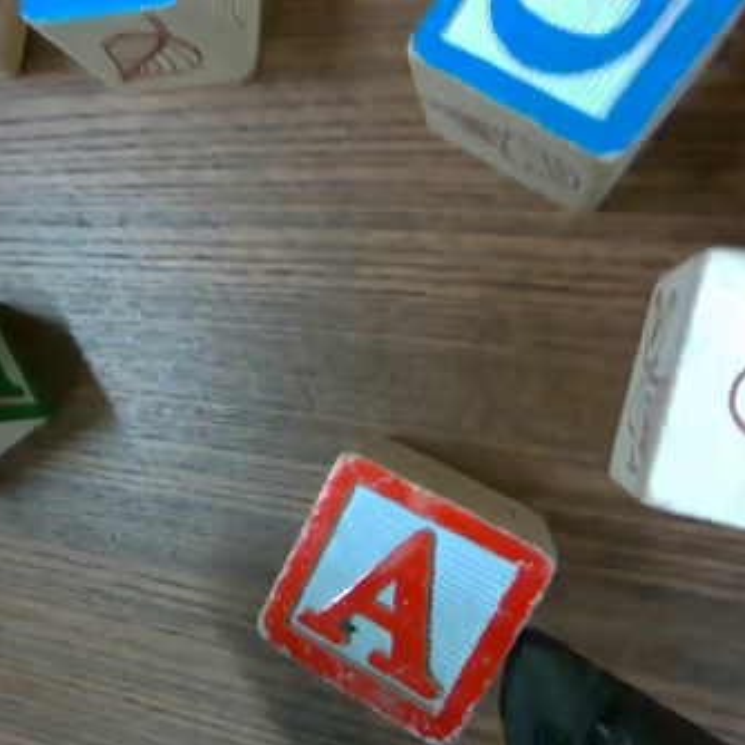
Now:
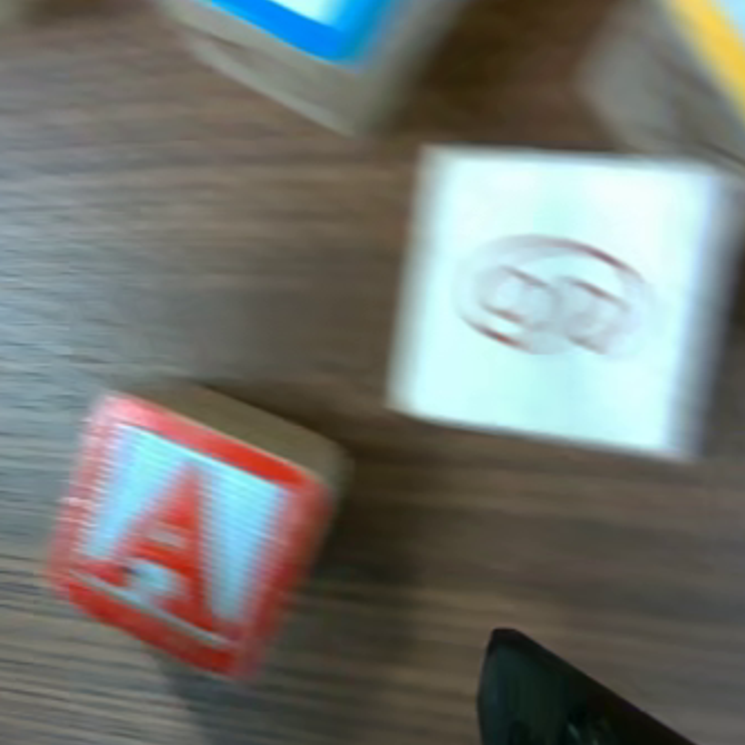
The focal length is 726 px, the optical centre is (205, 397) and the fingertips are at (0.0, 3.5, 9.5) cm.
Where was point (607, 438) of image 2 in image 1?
out of view
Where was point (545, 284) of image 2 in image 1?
out of view
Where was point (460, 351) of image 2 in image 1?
[727, 452]
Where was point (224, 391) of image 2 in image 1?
[428, 453]
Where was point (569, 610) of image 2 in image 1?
out of view
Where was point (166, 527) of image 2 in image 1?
[392, 590]
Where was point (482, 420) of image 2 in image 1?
[743, 523]
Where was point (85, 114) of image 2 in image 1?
[306, 173]
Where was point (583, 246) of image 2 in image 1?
out of view
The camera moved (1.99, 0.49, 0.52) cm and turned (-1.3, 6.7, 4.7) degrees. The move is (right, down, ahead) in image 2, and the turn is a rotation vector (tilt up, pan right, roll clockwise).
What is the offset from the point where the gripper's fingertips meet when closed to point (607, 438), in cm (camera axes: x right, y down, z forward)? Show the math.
Same point in image 1: out of view, so can't triangulate
Depth by eye ≈ 7.8 cm
Right of the camera = (x - centre x) · depth / focal length = (607 - 205) · 7.8 / 726 = 4.3 cm
Down from the camera = (y - centre y) · depth / focal length = (438 - 397) · 7.8 / 726 = 0.4 cm
From the fingertips = (right, down, depth) - fingertips = (4.3, 0.4, 7.8) - (0.0, 3.5, 9.5) = (4.3, -3.1, -1.7) cm
Is that point where the fingertips would close? no
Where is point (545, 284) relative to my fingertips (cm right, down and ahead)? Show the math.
Same point in image 1: out of view, so can't triangulate
Depth by eye ≈ 7.8 cm
Right of the camera = (x - centre x) · depth / focal length = (545 - 205) · 7.8 / 726 = 3.7 cm
Down from the camera = (y - centre y) · depth / focal length = (284 - 397) · 7.8 / 726 = -1.2 cm
From the fingertips = (right, down, depth) - fingertips = (3.7, -1.2, 7.8) - (0.0, 3.5, 9.5) = (3.7, -4.7, -1.7) cm
Is that point where the fingertips would close? no
